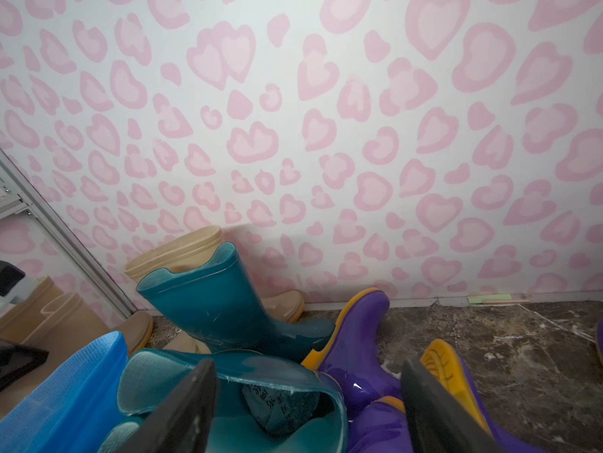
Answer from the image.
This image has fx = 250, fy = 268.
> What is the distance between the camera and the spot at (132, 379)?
18.7 centimetres
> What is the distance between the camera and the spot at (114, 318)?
79.4 centimetres
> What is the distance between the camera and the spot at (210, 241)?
43.7 centimetres
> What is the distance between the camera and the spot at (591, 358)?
36.9 centimetres
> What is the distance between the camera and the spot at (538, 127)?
35.0 centimetres
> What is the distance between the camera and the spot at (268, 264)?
60.2 centimetres
